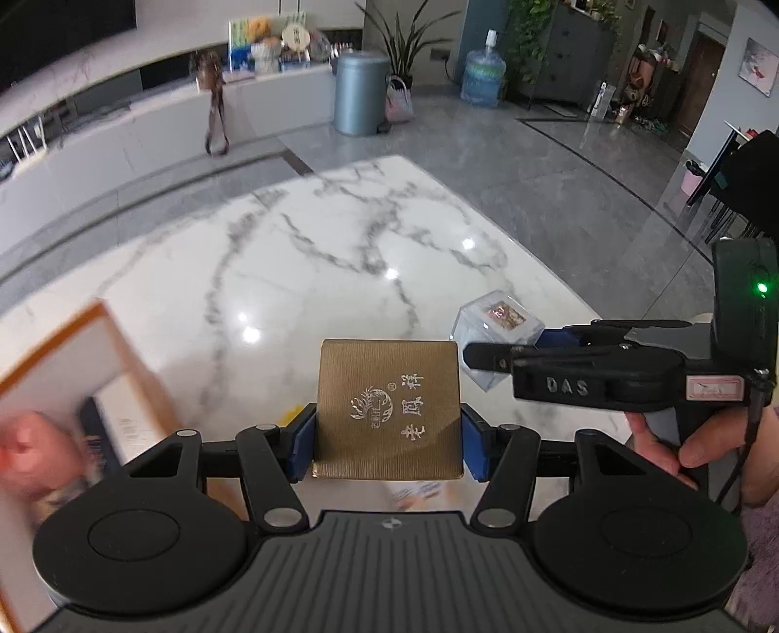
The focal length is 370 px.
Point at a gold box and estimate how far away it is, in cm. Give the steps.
Location: (388, 403)
Opposite edges: (317, 409), (459, 411)
Span in pixels = √((459 - 317)² + (411 - 409)²) = 142 px
True span ≈ 5.6 cm
Distance = focal length × true span / span in pixels = 370 × 5.6 / 142 = 14.6 cm
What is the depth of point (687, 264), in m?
1.43
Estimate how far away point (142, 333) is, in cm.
34.2
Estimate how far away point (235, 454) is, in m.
0.09
